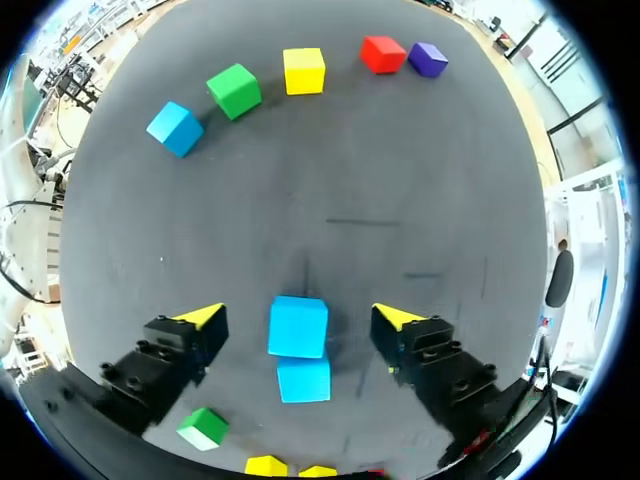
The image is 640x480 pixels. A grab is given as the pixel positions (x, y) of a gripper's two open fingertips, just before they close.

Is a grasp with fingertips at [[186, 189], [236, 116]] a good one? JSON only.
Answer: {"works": false, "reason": "misses"}

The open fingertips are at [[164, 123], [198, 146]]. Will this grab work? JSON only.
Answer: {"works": true}

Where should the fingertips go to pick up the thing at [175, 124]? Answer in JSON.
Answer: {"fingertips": [[156, 154], [207, 116]]}

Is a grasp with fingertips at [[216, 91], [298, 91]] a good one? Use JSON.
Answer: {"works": false, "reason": "blocked"}

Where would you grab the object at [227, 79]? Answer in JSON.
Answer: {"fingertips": [[208, 114], [265, 82]]}

